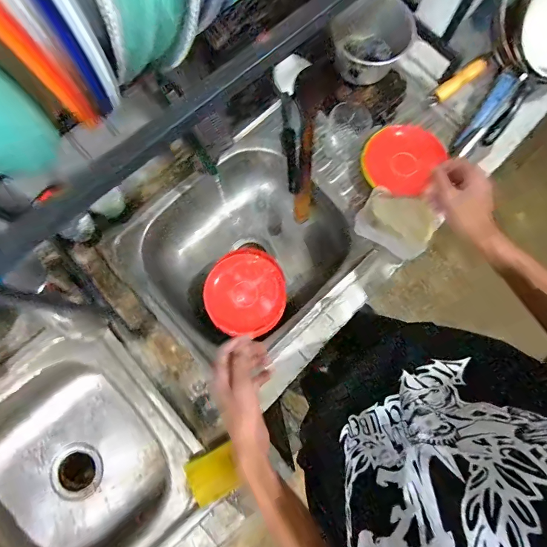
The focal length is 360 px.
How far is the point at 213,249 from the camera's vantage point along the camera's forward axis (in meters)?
0.820

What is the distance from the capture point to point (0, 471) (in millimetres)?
730

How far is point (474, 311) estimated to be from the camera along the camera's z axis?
0.649m

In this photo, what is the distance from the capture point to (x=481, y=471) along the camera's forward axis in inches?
10.21

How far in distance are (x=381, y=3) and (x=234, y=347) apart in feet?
2.318

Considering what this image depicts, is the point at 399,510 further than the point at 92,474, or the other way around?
the point at 92,474

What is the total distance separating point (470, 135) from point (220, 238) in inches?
22.28

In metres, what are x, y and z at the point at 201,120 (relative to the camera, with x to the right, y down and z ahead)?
(-0.133, -0.285, 0.664)

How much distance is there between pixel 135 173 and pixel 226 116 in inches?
8.36

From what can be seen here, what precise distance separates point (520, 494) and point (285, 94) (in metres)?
0.755

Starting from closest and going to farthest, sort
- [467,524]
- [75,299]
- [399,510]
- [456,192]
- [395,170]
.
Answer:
[467,524] → [399,510] → [456,192] → [75,299] → [395,170]

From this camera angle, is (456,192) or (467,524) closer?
(467,524)

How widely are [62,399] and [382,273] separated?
0.720 metres

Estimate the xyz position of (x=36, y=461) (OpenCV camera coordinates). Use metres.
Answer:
(-0.495, 0.391, 0.745)

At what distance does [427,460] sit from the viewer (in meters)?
0.293

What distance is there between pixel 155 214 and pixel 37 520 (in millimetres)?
679

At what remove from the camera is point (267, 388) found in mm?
679

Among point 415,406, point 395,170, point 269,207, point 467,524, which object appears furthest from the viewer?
point 269,207

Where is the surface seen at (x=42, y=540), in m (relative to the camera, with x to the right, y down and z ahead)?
(-0.475, 0.549, 0.735)

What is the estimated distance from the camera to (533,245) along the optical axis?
5.029 feet

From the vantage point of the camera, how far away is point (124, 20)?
212 millimetres

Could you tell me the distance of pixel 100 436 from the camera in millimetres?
781

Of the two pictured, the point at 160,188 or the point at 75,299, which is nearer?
the point at 75,299
